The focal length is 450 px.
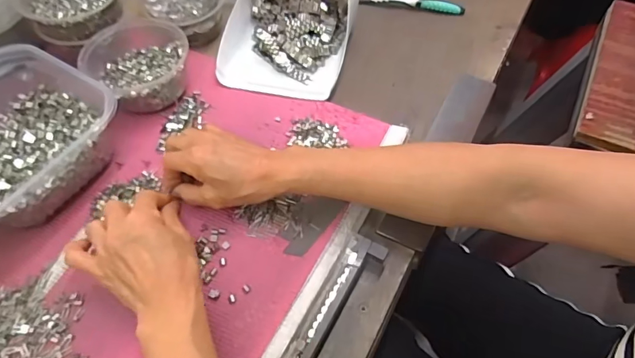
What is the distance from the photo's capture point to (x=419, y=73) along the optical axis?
55.9 cm

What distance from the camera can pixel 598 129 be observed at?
54.3 cm

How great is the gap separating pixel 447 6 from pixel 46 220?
0.549 meters

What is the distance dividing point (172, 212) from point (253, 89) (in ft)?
0.600

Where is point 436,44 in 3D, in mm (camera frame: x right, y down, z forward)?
(163, -183, 597)

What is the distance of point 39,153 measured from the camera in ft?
1.606

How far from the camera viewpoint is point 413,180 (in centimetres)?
38.2

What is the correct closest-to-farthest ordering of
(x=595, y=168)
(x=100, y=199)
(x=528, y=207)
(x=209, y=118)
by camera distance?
(x=595, y=168)
(x=528, y=207)
(x=100, y=199)
(x=209, y=118)

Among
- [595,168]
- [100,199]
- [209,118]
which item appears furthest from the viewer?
[209,118]

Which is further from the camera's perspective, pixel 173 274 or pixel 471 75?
pixel 471 75

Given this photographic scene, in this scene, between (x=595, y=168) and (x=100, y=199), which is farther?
(x=100, y=199)

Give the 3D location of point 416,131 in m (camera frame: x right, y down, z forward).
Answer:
(0.117, -0.056, 0.514)

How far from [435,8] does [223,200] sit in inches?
16.21

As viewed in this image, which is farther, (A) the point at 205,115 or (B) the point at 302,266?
(A) the point at 205,115

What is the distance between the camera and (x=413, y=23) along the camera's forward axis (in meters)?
0.627

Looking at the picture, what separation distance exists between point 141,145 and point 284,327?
0.262m

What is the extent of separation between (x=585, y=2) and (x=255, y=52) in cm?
78.7

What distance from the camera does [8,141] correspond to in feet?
1.629

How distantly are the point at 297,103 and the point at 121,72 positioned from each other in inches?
8.37

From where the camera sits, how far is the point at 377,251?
0.409 m

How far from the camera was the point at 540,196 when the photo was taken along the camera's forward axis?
1.134 ft

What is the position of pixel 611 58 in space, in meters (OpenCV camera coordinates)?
(0.415, -0.170, 0.602)

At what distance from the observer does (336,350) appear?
0.396 metres
